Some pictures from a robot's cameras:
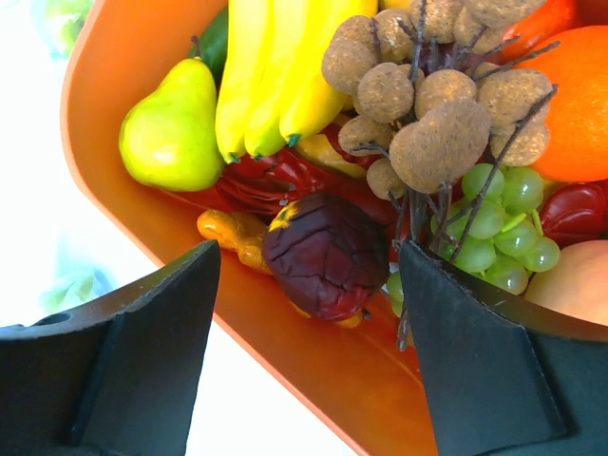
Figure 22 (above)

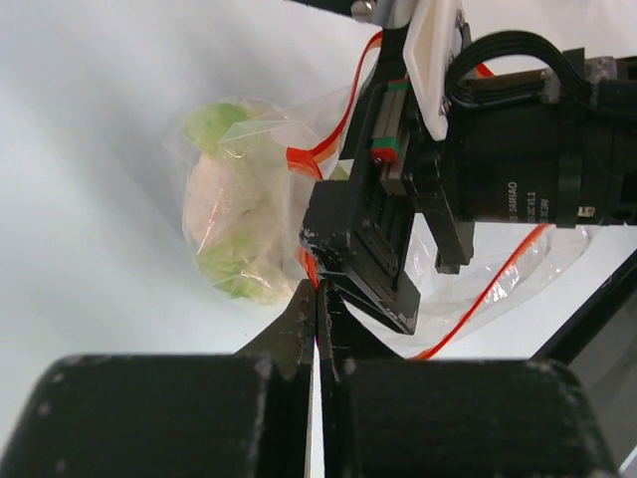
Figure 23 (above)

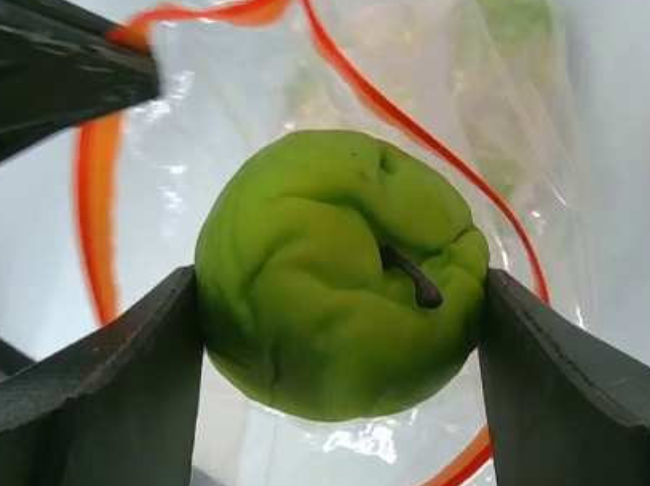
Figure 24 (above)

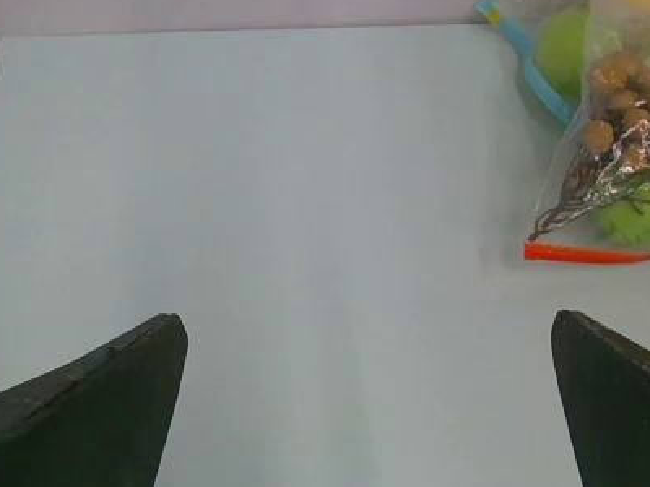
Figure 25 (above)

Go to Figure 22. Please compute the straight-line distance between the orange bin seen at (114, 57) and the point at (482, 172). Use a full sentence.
The 3D distance between the orange bin seen at (114, 57) and the point at (482, 172) comes to 23.9 centimetres.
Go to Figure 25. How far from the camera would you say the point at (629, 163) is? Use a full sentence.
The point at (629, 163) appears at a camera distance of 44.9 centimetres.
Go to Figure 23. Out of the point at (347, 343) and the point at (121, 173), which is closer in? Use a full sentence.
Weighing the point at (347, 343) against the point at (121, 173) for camera distance, the nearer is the point at (347, 343).
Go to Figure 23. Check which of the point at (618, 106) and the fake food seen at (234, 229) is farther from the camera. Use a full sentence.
Between the fake food seen at (234, 229) and the point at (618, 106), the one that lies farther from the camera is the fake food seen at (234, 229).
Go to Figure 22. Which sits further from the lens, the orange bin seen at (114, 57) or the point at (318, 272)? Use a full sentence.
Comparing the orange bin seen at (114, 57) and the point at (318, 272), the more distant object is the orange bin seen at (114, 57).
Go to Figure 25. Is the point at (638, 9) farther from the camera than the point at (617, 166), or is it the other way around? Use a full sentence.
When the point at (638, 9) and the point at (617, 166) are compared by camera distance, the farther is the point at (638, 9).
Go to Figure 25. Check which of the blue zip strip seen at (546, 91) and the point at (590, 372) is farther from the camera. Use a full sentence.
In terms of distance to the camera, between the blue zip strip seen at (546, 91) and the point at (590, 372) the larger belongs to the blue zip strip seen at (546, 91).
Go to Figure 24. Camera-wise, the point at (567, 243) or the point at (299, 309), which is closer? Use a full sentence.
Of the point at (567, 243) and the point at (299, 309), the shallower in depth is the point at (299, 309).
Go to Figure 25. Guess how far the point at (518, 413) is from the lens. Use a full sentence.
Relative to the camera, the point at (518, 413) sits at a depth of 44.4 centimetres.
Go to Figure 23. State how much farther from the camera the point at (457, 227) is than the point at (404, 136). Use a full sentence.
With the point at (404, 136) set to zero depth, the point at (457, 227) sits at 2.4 centimetres.
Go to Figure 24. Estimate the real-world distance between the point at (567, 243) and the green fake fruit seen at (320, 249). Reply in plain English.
Straight-line distance, the point at (567, 243) to the green fake fruit seen at (320, 249): 22.8 centimetres.
